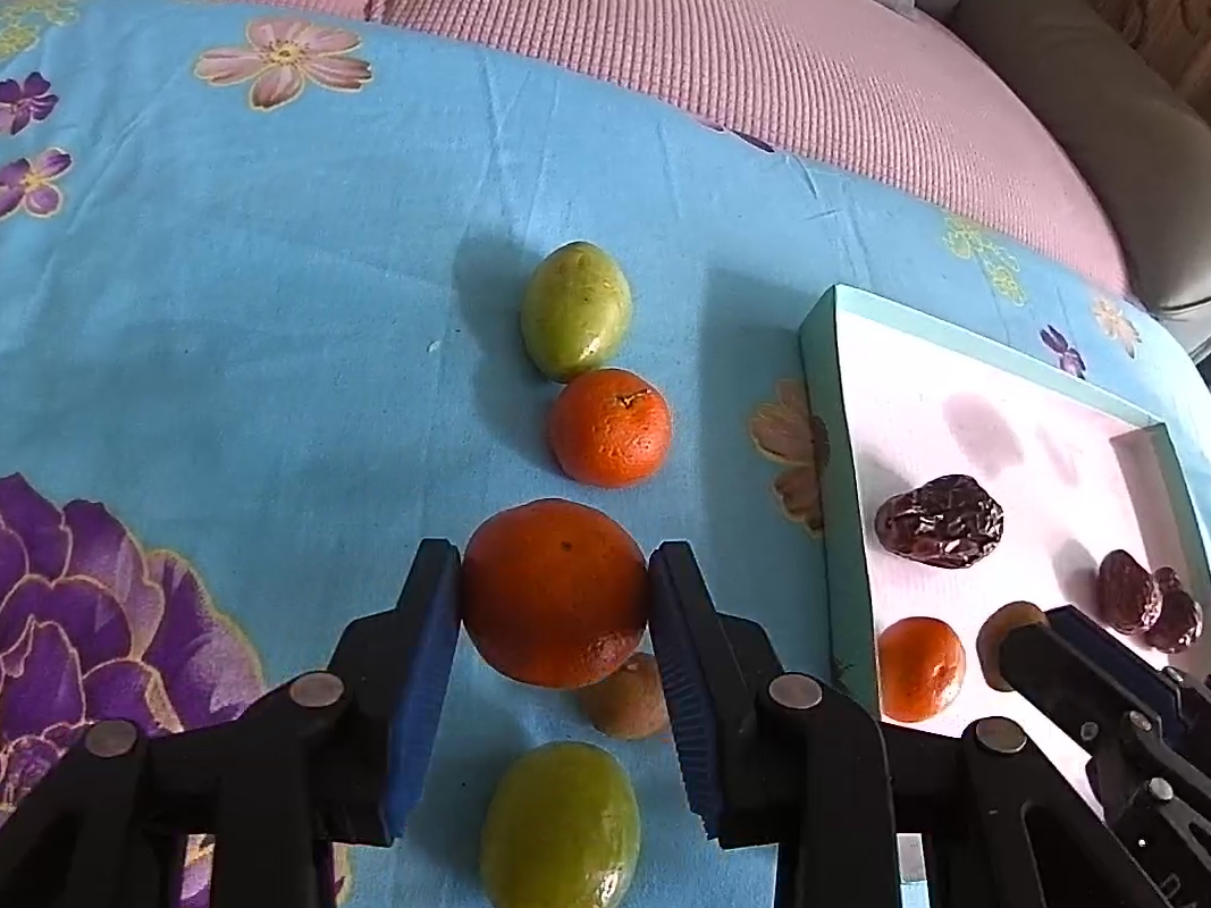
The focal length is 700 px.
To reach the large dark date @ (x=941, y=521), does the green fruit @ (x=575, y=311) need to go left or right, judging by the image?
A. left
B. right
B.

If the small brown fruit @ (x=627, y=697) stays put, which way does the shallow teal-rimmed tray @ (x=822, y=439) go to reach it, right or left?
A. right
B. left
B.

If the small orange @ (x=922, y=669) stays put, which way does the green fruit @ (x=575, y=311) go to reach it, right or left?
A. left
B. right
B.

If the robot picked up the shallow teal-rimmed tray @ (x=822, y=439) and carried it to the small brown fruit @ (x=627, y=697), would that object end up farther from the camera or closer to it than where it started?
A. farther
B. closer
B.

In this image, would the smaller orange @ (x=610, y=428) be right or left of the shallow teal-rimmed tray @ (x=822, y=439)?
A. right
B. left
B.

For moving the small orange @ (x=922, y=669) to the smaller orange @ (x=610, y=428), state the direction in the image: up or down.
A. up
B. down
A.

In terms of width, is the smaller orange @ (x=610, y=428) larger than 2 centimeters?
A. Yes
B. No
A.

